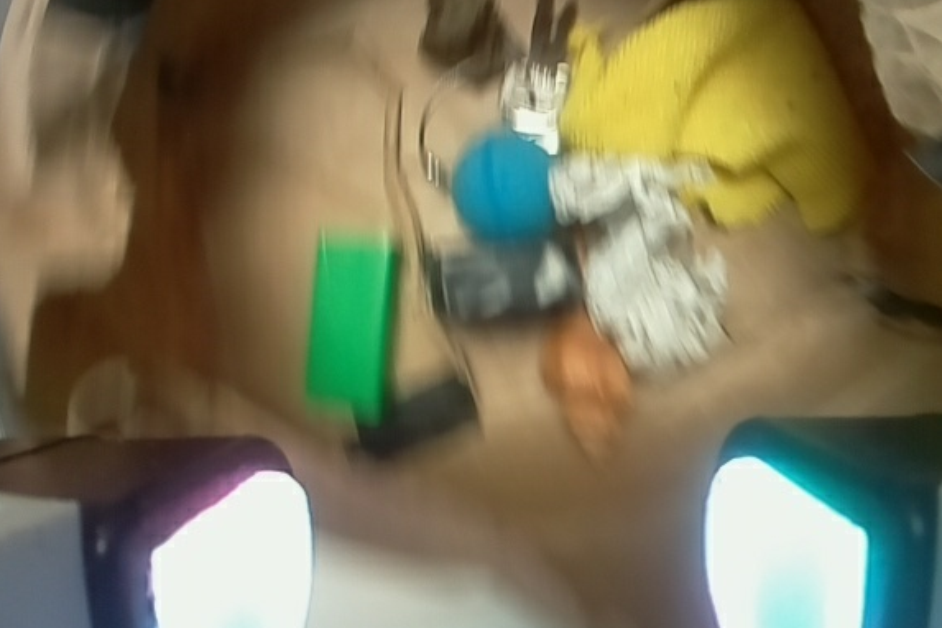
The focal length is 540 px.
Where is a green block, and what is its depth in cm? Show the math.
Pixel: (357, 270)
Endpoints: (345, 410), (359, 236)
Span in pixels = √((359 − 345)² + (410 − 236)²) = 175 px
Actual span ≈ 6.6 cm
Depth = focal length × actual span ÷ span in pixels = 540 × 6.6 ÷ 175 = 20.4 cm
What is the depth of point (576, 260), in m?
0.19
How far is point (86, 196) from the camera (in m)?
0.13
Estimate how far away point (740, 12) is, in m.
0.18
